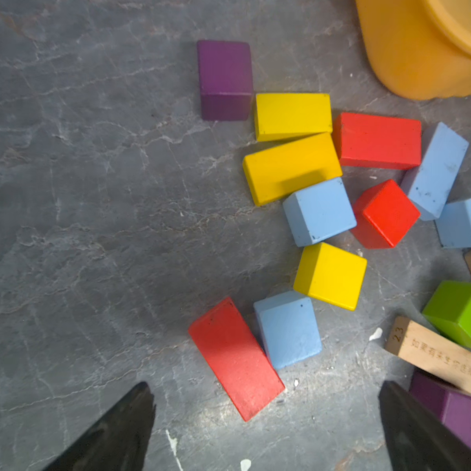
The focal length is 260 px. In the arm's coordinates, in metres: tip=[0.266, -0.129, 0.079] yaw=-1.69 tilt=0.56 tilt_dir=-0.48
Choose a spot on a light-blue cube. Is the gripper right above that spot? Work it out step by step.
Light-blue cube: at (289, 332)
Where the gripper would land: (244, 336)
Gap right in the picture ≈ 0.023 m
Gap up in the picture ≈ 0.004 m
Picture right, in the arm's axes = (cos(yaw), sin(yaw)) = (cos(-1.69), sin(-1.69)) = (-0.119, -0.993)
Picture up, in the arm's axes = (-sin(yaw), cos(yaw)) = (0.993, -0.119)
Move = gap right × picture right + gap up × picture up = 0.023 × (-0.119, -0.993) + 0.004 × (0.993, -0.119) = (0.001, -0.023) m
New position = tip + move = (0.266, -0.129) + (0.001, -0.023) = (0.267, -0.152) m
Distance to move = √(0.001² + (-0.023)²) = 0.023 m
Lined up (within 0.02 m)? 0.023 ≥ 0.02, so no
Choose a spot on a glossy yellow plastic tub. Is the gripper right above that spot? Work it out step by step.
Glossy yellow plastic tub: at (436, 50)
Where the gripper would land: (244, 336)
Gap right in the picture ≈ 0.101 m
Gap up in the picture ≈ 0.147 m
Picture right, in the arm's axes = (cos(yaw), sin(yaw)) = (cos(-1.69), sin(-1.69)) = (-0.119, -0.993)
Picture up, in the arm's axes = (-sin(yaw), cos(yaw)) = (0.993, -0.119)
Move = gap right × picture right + gap up × picture up = 0.101 × (-0.119, -0.993) + 0.147 × (0.993, -0.119) = (0.134, -0.118) m
New position = tip + move = (0.266, -0.129) + (0.134, -0.118) = (0.400, -0.247) m
Distance to move = √(0.134² + (-0.118)²) = 0.179 m
Lined up (within 0.02 m)? 0.179 ≥ 0.02, so no
